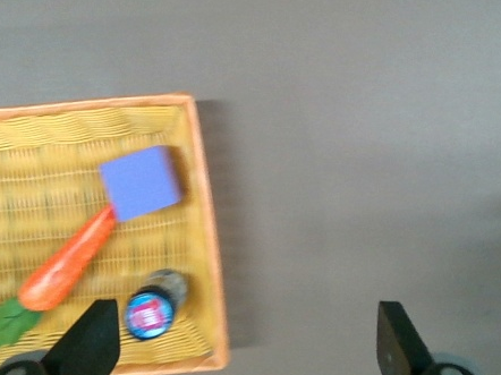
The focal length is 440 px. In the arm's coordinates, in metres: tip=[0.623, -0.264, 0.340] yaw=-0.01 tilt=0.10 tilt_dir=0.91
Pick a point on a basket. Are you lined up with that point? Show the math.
Basket: at (18, 167)
Spot straight below the gripper: (250, 212)
Offset right in the image ~ -0.258 m
Offset up in the image ~ 0.058 m
Image right, in the arm's axes = (cos(yaw), sin(yaw)) = (cos(-0.01), sin(-0.01)) = (1.000, -0.010)
Image up, in the arm's axes = (-sin(yaw), cos(yaw)) = (0.010, 1.000)
Move = offset right * image right + offset up * image up = -0.258 * (1.000, -0.010) + 0.058 * (0.010, 1.000) = (-0.257, 0.061) m
Target = tip + move = (0.623, -0.264) + (-0.257, 0.061) = (0.366, -0.203) m
Distance to move = sqrt((-0.257)**2 + 0.061**2) = 0.264 m
Lined up (within 0.02 m)? 0.264 >= 0.02, so no
